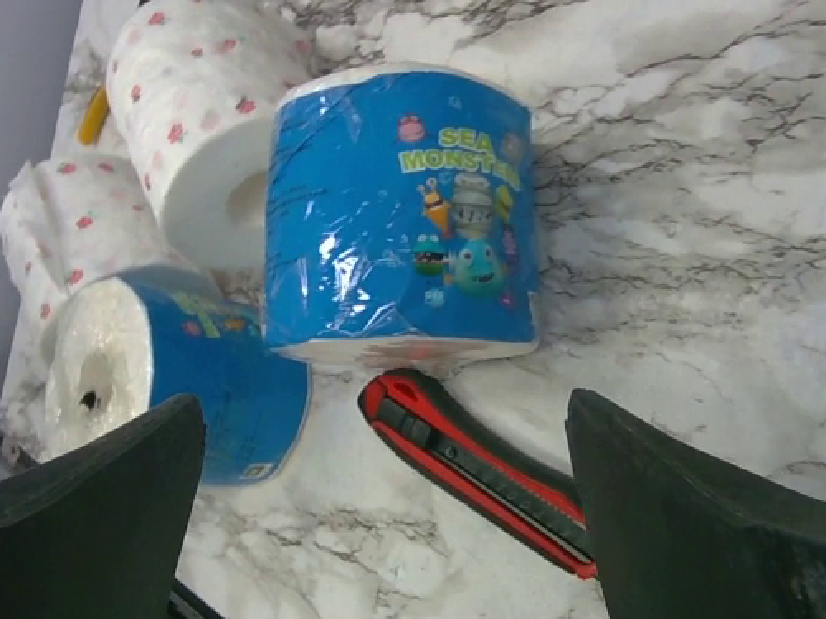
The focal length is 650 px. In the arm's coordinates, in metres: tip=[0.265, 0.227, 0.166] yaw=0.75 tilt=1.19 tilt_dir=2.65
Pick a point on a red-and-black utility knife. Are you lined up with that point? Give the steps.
Red-and-black utility knife: pixel (521, 494)
Spot straight below the gripper: (624, 423)
Offset right in the image ≈ -0.042 m
Offset up in the image ≈ -0.029 m
Image right, in the arm's axes = (cos(yaw), sin(yaw)) = (cos(0.75), sin(0.75)) = (0.732, 0.682)
Image up, in the arm's axes = (-sin(yaw), cos(yaw)) = (-0.682, 0.732)
Move = offset right × image right + offset up × image up = -0.042 × (0.732, 0.682) + (-0.029) × (-0.682, 0.732) = (-0.011, -0.050) m
Goal = tip + move = (0.265, 0.227) + (-0.011, -0.050) = (0.254, 0.177) m
Length of the move = √((-0.011)² + (-0.050)²) = 0.051 m
Lined up (within 0.02 m)? 0.051 ≥ 0.02, so no
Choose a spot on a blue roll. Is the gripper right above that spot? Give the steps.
Blue roll: pixel (402, 258)
Spot straight below the gripper: (624, 423)
Offset right in the image ≈ -0.036 m
Offset up in the image ≈ 0.054 m
Image right, in the arm's axes = (cos(yaw), sin(yaw)) = (cos(0.75), sin(0.75)) = (0.732, 0.682)
Image up, in the arm's axes = (-sin(yaw), cos(yaw)) = (-0.682, 0.732)
Move = offset right × image right + offset up × image up = -0.036 × (0.732, 0.682) + 0.054 × (-0.682, 0.732) = (-0.063, 0.015) m
Goal = tip + move = (0.265, 0.227) + (-0.063, 0.015) = (0.202, 0.242) m
Length of the move = √((-0.063)² + 0.015²) = 0.065 m
Lined up (within 0.02 m)? 0.065 ≥ 0.02, so no
